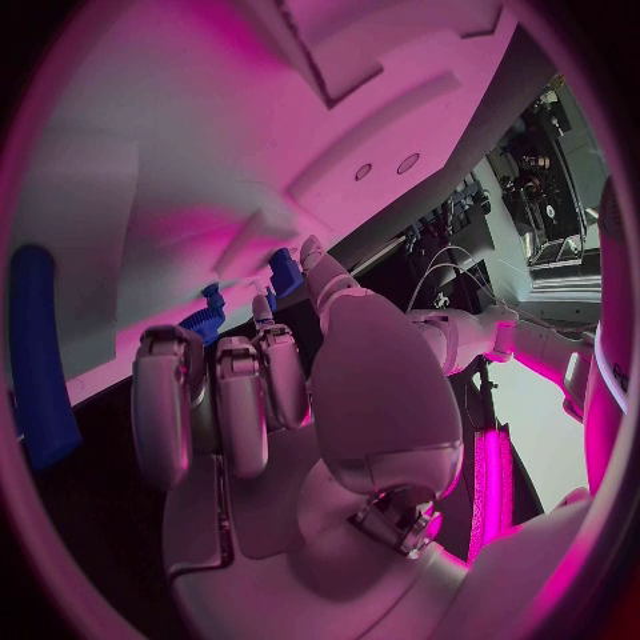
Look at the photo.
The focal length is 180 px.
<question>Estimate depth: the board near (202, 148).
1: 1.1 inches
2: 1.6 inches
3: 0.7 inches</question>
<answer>2</answer>
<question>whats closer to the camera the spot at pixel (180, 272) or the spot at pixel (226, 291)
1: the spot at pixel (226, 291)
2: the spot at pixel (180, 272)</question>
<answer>2</answer>
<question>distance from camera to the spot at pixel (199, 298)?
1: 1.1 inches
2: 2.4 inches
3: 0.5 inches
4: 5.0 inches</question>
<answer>4</answer>
